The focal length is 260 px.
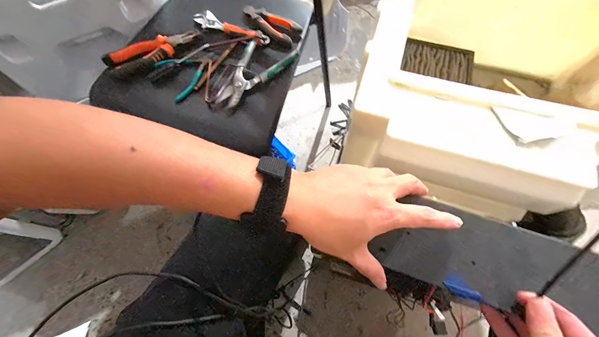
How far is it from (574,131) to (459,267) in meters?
0.205

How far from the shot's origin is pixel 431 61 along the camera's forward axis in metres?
0.549

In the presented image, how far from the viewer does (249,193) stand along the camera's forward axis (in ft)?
0.625

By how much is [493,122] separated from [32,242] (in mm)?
1155

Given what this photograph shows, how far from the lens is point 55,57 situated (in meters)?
0.627

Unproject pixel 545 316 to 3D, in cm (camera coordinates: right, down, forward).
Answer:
(20.5, 12.4, 21.7)

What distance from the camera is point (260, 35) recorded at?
0.549 meters

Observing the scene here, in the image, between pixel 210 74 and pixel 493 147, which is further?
pixel 210 74

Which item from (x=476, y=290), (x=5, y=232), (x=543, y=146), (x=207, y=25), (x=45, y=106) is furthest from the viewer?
(x=5, y=232)

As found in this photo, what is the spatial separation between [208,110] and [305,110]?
1.751 feet

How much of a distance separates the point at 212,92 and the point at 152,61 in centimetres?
15.6

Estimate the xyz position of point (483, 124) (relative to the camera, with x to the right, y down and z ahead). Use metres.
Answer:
(0.218, -0.052, 0.308)

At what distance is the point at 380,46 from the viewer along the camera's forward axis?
0.350m

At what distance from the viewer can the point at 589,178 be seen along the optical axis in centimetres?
27.5

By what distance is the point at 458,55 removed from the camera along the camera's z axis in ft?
1.790

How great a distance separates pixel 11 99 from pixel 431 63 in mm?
626

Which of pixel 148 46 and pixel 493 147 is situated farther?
pixel 148 46

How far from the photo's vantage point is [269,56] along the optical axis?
654 millimetres

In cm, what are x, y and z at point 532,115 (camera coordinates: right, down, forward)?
(26.4, -6.0, 29.5)

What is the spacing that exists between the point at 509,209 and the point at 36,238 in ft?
3.816

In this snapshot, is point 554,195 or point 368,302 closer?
point 554,195

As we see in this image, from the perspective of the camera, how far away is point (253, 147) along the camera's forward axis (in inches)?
19.25

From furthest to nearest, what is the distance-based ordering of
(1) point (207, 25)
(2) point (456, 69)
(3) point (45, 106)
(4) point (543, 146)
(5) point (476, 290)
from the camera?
(1) point (207, 25) → (2) point (456, 69) → (4) point (543, 146) → (5) point (476, 290) → (3) point (45, 106)
